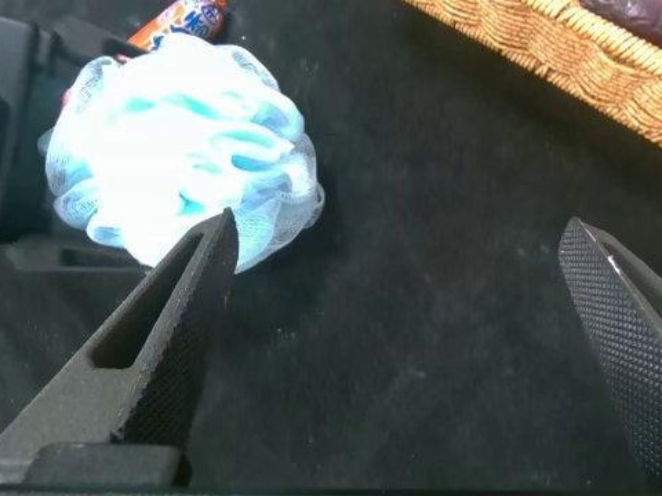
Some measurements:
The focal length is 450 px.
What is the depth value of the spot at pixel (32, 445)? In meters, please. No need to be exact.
Roughly 0.07 meters.
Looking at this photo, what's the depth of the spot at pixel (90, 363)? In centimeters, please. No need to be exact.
Roughly 8 centimeters.
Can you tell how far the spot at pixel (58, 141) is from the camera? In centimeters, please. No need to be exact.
Roughly 21 centimeters.
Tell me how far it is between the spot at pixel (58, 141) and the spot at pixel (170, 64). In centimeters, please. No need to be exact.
Roughly 6 centimeters.
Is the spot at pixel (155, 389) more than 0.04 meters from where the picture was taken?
Yep.
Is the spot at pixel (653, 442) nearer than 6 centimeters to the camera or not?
Nope.
